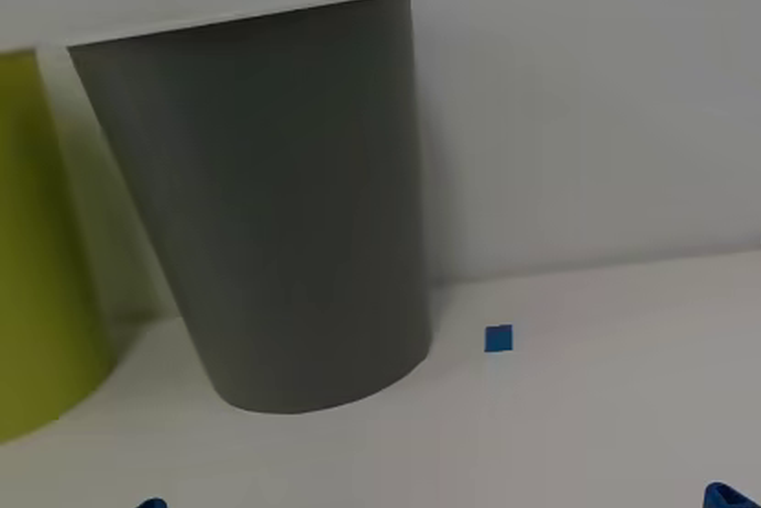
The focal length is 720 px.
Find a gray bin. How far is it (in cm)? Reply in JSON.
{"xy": [285, 220], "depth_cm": 38.9}
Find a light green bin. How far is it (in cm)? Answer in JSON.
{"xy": [39, 266], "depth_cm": 45.6}
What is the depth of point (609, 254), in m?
0.60
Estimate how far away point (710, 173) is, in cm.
56.9
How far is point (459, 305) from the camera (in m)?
0.56
